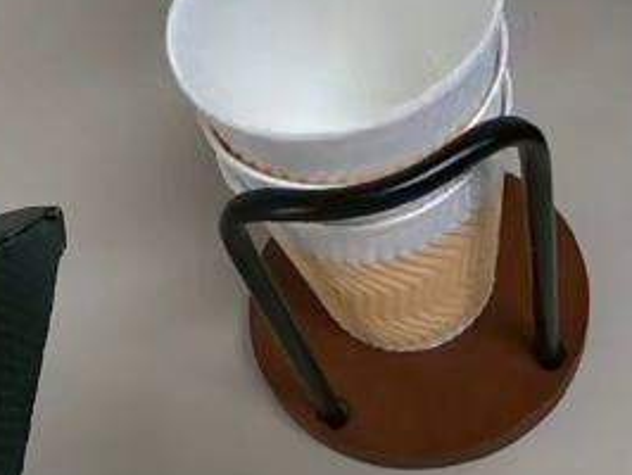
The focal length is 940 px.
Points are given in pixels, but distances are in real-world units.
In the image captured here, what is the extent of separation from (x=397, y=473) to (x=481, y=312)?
2.07 inches

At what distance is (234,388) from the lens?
29.3 cm

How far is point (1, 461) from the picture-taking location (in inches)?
3.29

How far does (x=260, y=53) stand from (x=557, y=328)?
0.369ft

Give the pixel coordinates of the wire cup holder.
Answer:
(426, 414)

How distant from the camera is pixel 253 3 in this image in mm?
202

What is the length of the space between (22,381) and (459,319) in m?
0.190

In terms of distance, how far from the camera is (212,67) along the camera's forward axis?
0.194 metres

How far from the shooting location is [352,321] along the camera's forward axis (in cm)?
26.7

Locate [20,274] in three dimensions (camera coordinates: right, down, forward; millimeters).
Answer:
(-28, 3, 88)

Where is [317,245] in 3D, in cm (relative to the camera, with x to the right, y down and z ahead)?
(0.0, 0.2, 21.4)

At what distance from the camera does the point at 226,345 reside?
0.301m

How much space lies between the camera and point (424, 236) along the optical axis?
0.682 feet

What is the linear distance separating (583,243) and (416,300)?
0.273 ft

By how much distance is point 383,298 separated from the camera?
0.236 meters
